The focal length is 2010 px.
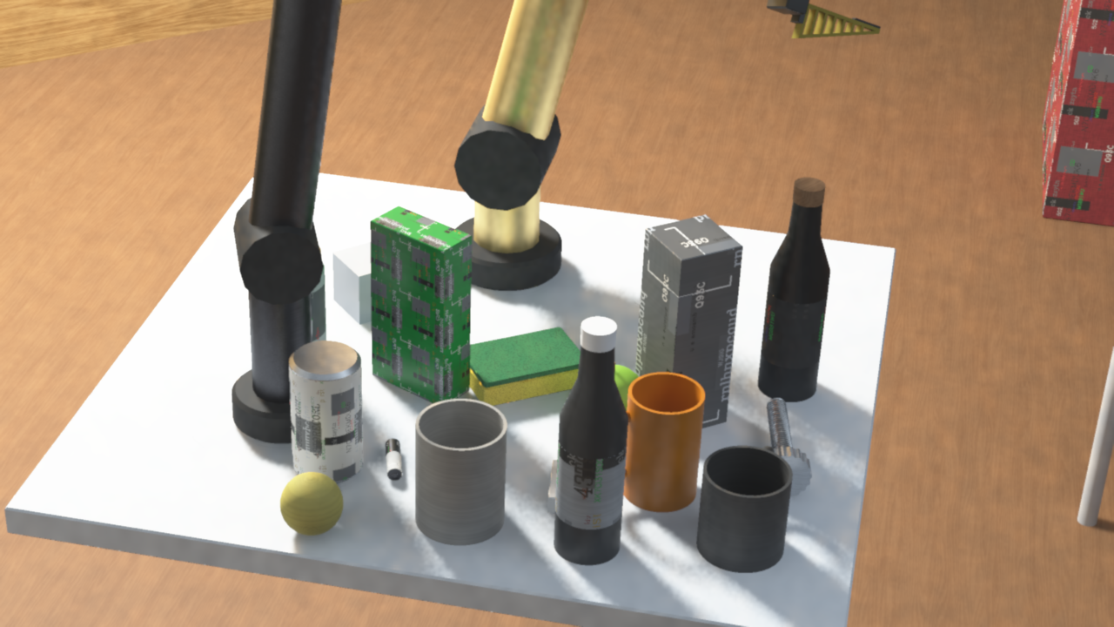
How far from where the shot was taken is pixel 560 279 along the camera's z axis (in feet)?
7.270

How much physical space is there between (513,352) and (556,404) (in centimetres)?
7.2

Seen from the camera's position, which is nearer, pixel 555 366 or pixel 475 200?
pixel 555 366

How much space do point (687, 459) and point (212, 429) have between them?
46.6 centimetres

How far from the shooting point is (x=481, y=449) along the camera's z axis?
175.5 centimetres

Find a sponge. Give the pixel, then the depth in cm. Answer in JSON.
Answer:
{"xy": [523, 366], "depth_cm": 200.7}

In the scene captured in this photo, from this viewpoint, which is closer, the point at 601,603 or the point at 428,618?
the point at 601,603

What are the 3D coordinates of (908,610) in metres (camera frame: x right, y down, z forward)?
(0.484, 0.409, 2.770)

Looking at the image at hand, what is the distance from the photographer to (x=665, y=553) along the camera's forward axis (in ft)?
5.920

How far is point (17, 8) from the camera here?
413.3 cm

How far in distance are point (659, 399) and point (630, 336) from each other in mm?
255

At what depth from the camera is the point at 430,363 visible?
1974mm

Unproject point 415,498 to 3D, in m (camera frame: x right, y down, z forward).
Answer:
(-0.128, 0.167, 1.819)

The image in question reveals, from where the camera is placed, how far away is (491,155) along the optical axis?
83.32 inches

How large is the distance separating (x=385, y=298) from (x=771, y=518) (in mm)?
459

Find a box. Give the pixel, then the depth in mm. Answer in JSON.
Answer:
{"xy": [420, 305], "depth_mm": 1949}

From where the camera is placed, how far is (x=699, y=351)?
6.310ft

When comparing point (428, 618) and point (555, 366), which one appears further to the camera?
point (428, 618)

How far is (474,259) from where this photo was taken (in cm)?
218.0
